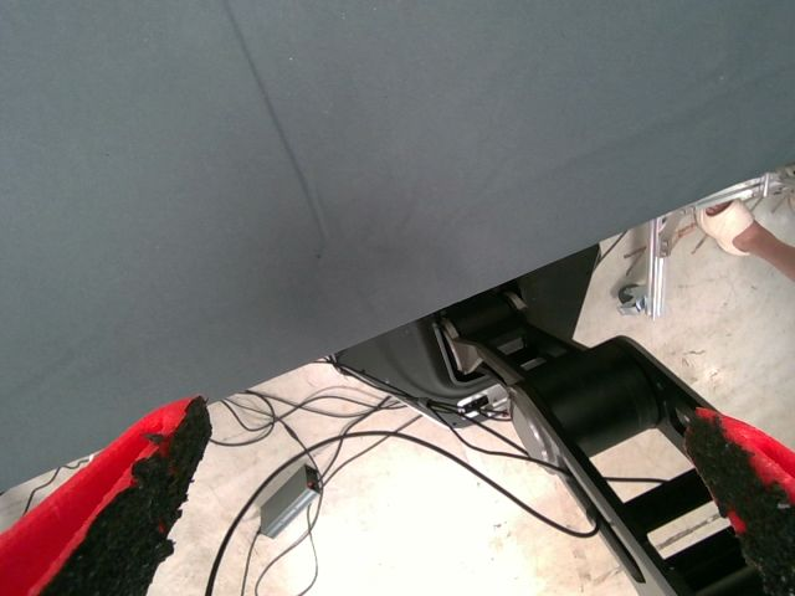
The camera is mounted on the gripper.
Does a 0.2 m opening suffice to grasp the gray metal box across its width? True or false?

True.

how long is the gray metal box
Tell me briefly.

Approximately 0.240 m.

